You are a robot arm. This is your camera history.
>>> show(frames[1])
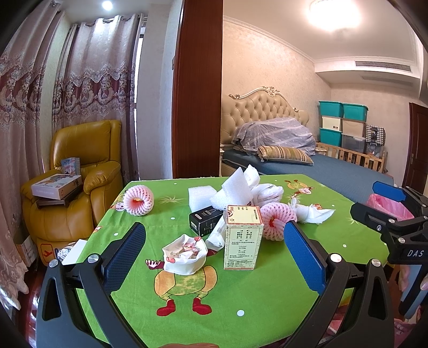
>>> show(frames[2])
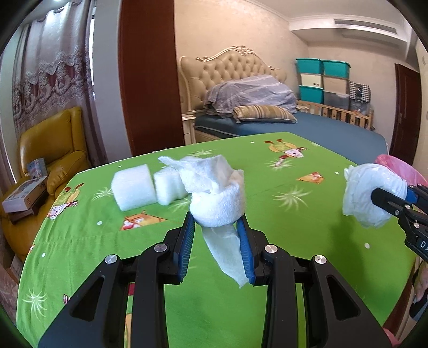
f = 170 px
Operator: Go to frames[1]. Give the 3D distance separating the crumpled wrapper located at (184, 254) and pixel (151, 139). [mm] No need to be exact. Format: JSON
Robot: {"result_mm": 1509}
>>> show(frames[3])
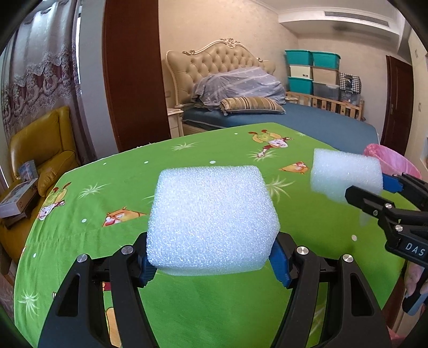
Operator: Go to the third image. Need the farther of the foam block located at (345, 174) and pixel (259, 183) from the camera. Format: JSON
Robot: {"result": "foam block located at (345, 174)"}
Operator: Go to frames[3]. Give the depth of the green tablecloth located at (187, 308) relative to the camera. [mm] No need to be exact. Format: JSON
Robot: {"result_mm": 115}
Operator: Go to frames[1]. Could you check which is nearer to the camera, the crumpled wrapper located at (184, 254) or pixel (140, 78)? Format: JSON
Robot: {"result": "crumpled wrapper located at (184, 254)"}
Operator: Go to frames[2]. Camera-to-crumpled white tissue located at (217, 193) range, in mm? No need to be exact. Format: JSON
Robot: {"result_mm": 99}
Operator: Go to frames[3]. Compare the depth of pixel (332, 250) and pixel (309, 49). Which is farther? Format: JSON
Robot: {"result": "pixel (309, 49)"}
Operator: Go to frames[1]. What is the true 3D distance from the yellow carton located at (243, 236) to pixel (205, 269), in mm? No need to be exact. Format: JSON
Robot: {"result_mm": 94}
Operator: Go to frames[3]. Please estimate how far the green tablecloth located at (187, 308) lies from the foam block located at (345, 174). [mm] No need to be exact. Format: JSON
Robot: {"result_mm": 199}
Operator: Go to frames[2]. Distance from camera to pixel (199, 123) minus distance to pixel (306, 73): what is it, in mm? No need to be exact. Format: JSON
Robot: {"result_mm": -704}
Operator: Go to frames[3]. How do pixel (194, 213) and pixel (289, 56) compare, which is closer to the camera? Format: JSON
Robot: {"result": "pixel (194, 213)"}
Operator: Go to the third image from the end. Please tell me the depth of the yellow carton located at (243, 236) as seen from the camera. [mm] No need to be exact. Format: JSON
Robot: {"result_mm": 218}
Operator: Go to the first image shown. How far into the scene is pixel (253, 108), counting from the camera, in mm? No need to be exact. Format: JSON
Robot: {"result_mm": 2245}
